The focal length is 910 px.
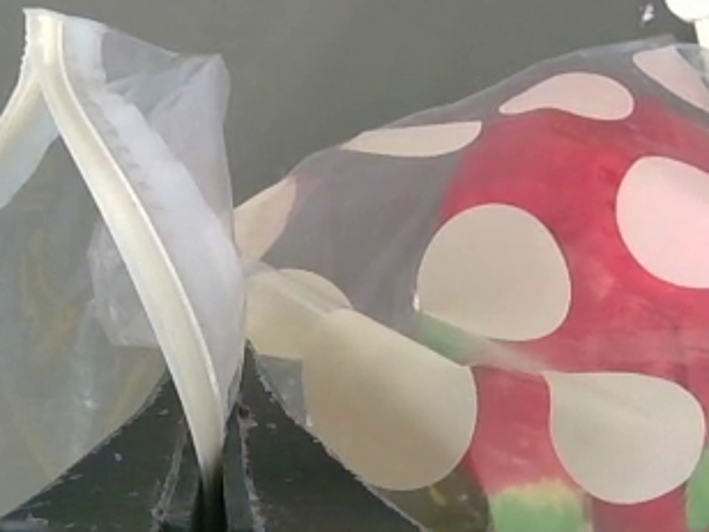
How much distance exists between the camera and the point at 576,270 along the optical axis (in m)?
0.17

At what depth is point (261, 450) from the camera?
9.6 centimetres

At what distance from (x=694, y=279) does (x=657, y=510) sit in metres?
0.04

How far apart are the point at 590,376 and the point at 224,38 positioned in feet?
0.70

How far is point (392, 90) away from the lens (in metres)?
0.31

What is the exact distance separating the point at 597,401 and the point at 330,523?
101mm

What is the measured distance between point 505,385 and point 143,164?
7.6 cm

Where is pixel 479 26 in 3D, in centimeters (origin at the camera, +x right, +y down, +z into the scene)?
(4.1, -8.0, 30.6)

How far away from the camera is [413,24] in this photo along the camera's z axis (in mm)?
312

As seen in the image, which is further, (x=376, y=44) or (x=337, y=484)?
(x=376, y=44)

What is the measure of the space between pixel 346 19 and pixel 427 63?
3.4cm

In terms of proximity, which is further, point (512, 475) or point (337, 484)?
point (512, 475)

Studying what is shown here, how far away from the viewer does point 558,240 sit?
176 mm

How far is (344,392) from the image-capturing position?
0.16m

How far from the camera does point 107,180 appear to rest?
12.5cm

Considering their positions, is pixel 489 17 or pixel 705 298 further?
pixel 489 17

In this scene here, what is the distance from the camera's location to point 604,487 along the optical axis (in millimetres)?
164

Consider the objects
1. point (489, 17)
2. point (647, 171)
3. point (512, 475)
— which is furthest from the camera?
point (489, 17)

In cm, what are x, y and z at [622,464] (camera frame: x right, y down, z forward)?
(4.6, 3.4, 16.5)

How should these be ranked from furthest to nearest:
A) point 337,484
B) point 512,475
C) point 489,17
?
point 489,17
point 512,475
point 337,484

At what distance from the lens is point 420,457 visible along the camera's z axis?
0.516 feet

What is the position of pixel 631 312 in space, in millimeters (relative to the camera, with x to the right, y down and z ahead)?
(50, 8, 173)

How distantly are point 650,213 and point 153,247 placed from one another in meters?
0.10
